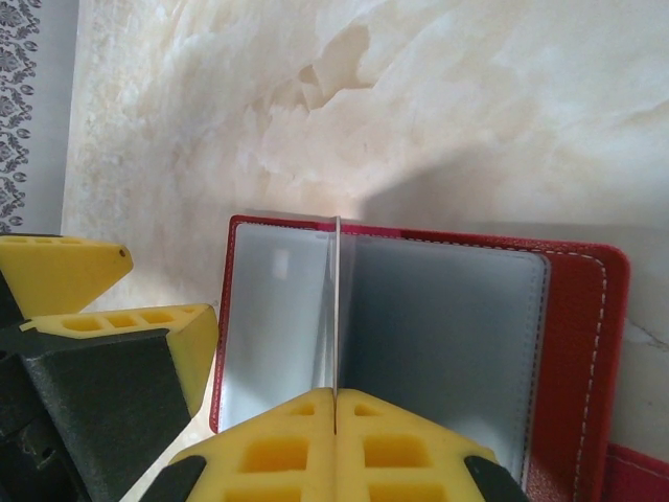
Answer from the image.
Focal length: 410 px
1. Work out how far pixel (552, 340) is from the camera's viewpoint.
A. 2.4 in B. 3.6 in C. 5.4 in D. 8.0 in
B.
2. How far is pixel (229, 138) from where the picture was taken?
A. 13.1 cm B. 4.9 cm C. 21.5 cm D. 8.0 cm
C.
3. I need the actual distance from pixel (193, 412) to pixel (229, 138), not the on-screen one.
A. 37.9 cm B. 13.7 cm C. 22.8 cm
B.
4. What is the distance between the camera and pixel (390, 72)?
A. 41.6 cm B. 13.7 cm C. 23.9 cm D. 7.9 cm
B.
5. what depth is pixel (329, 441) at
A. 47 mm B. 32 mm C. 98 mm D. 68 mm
D.
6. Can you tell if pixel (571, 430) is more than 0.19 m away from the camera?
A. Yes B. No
B.
